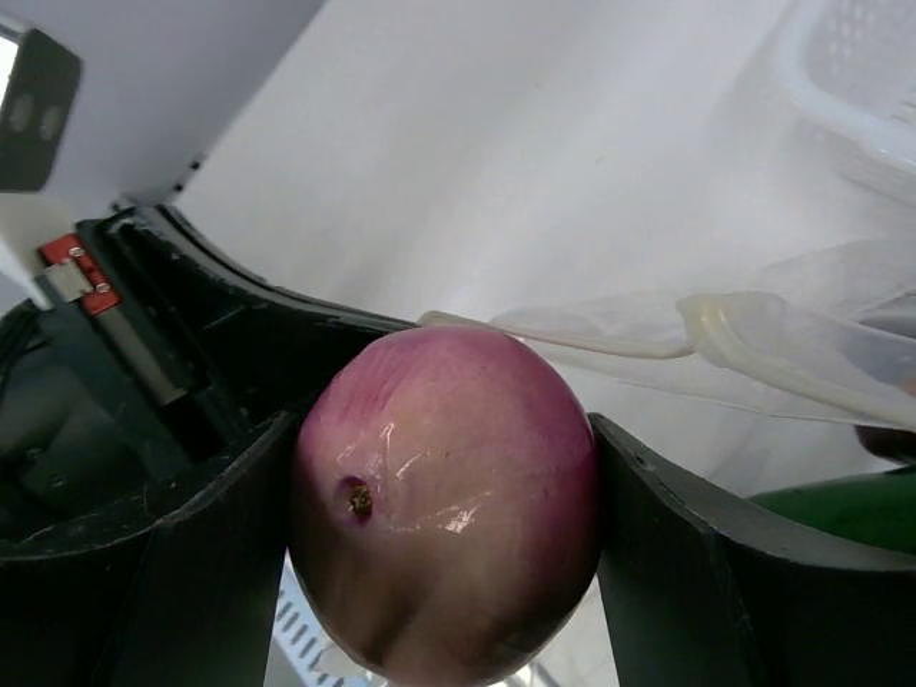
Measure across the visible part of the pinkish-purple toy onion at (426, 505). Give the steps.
Actual size ≈ 6.4 cm
Endpoints: (292, 505), (600, 505)
Apparent size = 600 - 292 = 308 px
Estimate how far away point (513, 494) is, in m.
0.103
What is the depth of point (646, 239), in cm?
36.5
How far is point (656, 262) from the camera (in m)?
0.358
